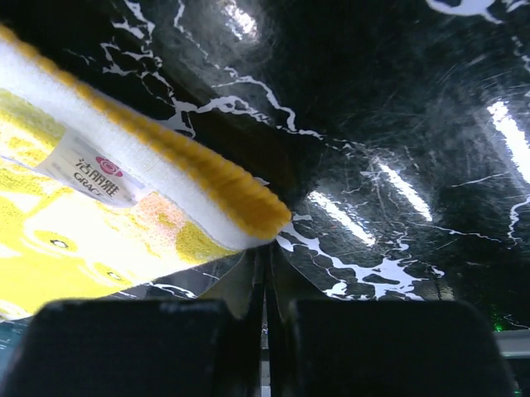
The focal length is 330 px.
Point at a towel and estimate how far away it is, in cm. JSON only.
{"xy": [117, 203], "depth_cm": 11.2}
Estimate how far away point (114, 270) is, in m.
0.184
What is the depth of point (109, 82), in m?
0.093
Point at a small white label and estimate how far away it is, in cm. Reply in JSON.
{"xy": [84, 169], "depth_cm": 10.1}
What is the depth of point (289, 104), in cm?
8.9
